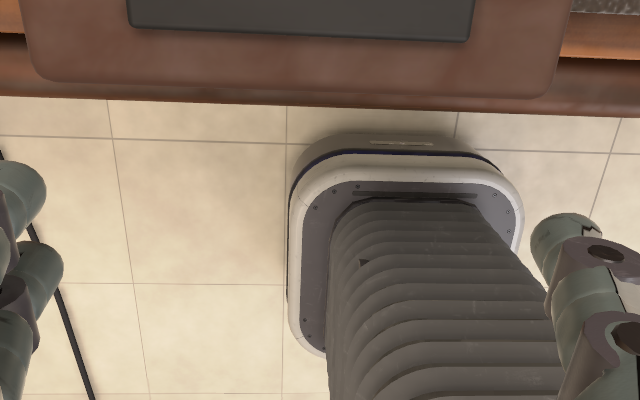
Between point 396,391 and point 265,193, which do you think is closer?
point 396,391

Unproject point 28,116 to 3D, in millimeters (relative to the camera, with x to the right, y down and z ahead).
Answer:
(-653, -187, 1035)

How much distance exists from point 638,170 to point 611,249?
129.3 centimetres

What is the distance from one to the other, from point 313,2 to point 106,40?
0.112 meters

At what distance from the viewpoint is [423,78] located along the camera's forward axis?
0.262 m

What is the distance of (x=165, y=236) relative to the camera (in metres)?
1.178

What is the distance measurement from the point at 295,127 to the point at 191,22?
84.4 cm

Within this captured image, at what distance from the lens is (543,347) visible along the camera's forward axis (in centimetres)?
51.7

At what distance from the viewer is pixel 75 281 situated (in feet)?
4.003

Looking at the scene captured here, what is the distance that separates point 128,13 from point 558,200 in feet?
3.929

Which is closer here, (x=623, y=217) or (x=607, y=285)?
(x=607, y=285)

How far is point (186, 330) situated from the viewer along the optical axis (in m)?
1.305

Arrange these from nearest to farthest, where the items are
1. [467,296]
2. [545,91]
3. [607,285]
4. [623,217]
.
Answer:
[607,285] < [545,91] < [467,296] < [623,217]

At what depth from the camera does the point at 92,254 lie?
3.901 ft

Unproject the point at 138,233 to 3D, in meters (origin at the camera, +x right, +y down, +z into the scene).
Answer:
(-0.460, 0.085, 1.171)

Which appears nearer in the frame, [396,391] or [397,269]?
[396,391]

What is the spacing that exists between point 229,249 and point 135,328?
0.374m

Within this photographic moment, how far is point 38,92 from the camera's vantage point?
342 millimetres

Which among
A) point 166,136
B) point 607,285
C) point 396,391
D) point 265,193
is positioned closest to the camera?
point 607,285

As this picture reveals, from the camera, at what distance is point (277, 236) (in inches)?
47.02

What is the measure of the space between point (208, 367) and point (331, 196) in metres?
0.785

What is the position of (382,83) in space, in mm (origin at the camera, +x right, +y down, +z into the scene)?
(36, -66, 263)

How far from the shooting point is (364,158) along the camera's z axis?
2.960 ft
